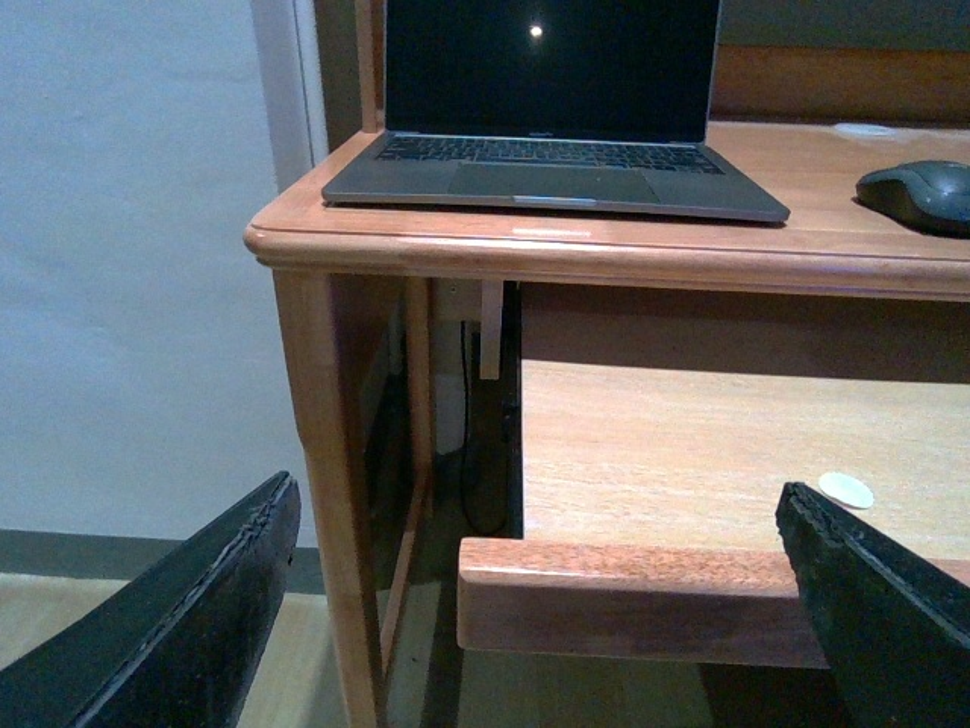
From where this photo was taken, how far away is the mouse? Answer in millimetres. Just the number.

379

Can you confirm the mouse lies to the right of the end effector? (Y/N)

Y

